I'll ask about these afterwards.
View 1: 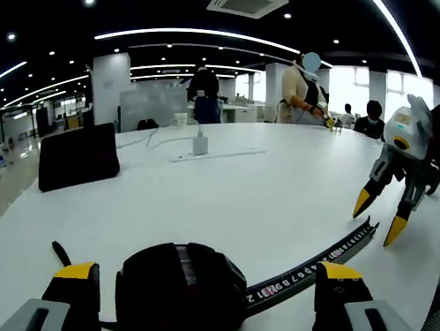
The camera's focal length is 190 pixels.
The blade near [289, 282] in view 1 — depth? Maybe 0.146 meters.
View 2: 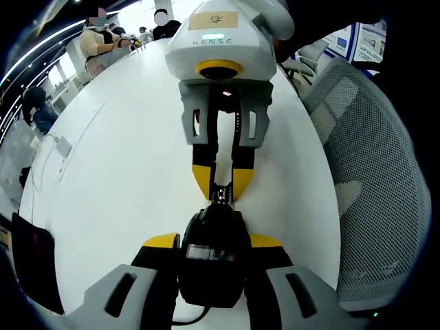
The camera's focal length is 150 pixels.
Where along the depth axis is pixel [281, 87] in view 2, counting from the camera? It's about 0.311 meters away.
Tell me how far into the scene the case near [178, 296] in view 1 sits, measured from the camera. Roughly 0.071 meters from the viewpoint.
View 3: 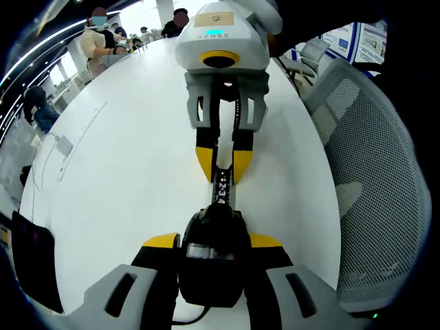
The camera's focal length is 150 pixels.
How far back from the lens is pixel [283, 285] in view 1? 0.143 meters.
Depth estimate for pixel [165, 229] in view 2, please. Maybe 0.167 meters.
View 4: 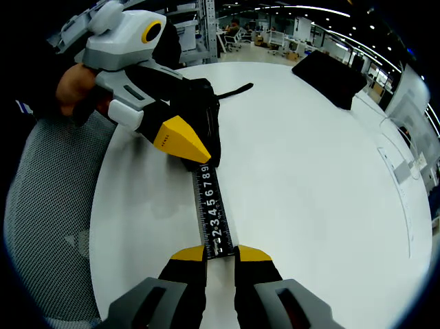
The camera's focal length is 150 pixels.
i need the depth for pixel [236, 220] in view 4 I'd say 0.139 meters.
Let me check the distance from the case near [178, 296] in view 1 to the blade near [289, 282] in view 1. About 0.126 meters.
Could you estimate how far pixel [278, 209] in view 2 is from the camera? Pixel [278, 209] in view 2 sits about 0.171 meters away.
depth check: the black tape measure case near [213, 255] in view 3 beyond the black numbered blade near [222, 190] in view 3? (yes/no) no
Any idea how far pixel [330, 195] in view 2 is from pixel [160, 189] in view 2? Looks like 0.256 meters.
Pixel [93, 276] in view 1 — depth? Roughly 0.072 meters from the viewpoint.
